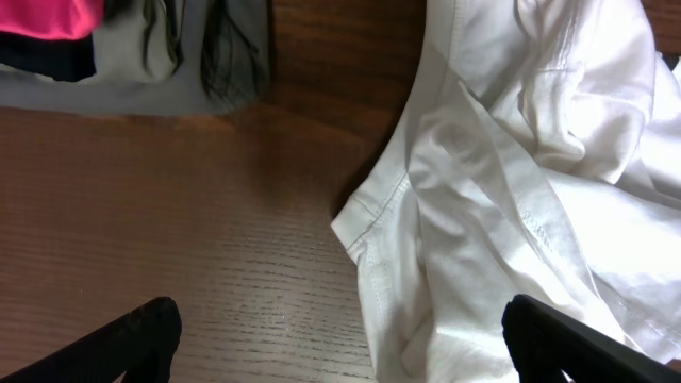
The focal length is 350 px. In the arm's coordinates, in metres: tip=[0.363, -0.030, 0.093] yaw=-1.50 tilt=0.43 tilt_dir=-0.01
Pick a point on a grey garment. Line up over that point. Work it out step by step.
Grey garment: at (178, 96)
Where the gripper would land: (334, 244)
Error right in the picture ≈ -0.076 m
Error up in the picture ≈ 0.076 m
Picture right, in the arm's axes = (cos(yaw), sin(yaw)) = (cos(-1.50), sin(-1.50)) = (0.071, -0.997)
Picture up, in the arm's axes = (-sin(yaw), cos(yaw)) = (0.997, 0.071)
Move = error right · picture right + error up · picture up = -0.076 · (0.071, -0.997) + 0.076 · (0.997, 0.071) = (0.070, 0.081) m
Goal = tip + move = (0.363, -0.030) + (0.070, 0.081) = (0.433, 0.051) m
Length of the move = √(0.070² + 0.081²) = 0.107 m
Lined up before the move (within 0.02 m)? 0.107 ≥ 0.02, so no
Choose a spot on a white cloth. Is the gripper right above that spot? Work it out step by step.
White cloth: at (514, 201)
Where the gripper would land: (334, 244)
Error right in the picture ≈ 0.076 m
Error up in the picture ≈ 0.029 m
Picture right, in the arm's axes = (cos(yaw), sin(yaw)) = (cos(-1.50), sin(-1.50)) = (0.071, -0.997)
Picture up, in the arm's axes = (-sin(yaw), cos(yaw)) = (0.997, 0.071)
Move = error right · picture right + error up · picture up = 0.076 · (0.071, -0.997) + 0.029 · (0.997, 0.071) = (0.034, -0.074) m
Goal = tip + move = (0.363, -0.030) + (0.034, -0.074) = (0.397, -0.104) m
Length of the move = √(0.034² + (-0.074)²) = 0.081 m
Lined up (within 0.02 m)? 0.081 ≥ 0.02, so no
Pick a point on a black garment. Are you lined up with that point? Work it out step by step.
Black garment: at (60, 59)
Where the gripper would land: (334, 244)
Error right in the picture ≈ -0.107 m
Error up in the picture ≈ 0.082 m
Picture right, in the arm's axes = (cos(yaw), sin(yaw)) = (cos(-1.50), sin(-1.50)) = (0.071, -0.997)
Picture up, in the arm's axes = (-sin(yaw), cos(yaw)) = (0.997, 0.071)
Move = error right · picture right + error up · picture up = -0.107 · (0.071, -0.997) + 0.082 · (0.997, 0.071) = (0.074, 0.113) m
Goal = tip + move = (0.363, -0.030) + (0.074, 0.113) = (0.437, 0.083) m
Length of the move = √(0.074² + 0.113²) = 0.135 m
Lined up (within 0.02 m)? 0.135 ≥ 0.02, so no
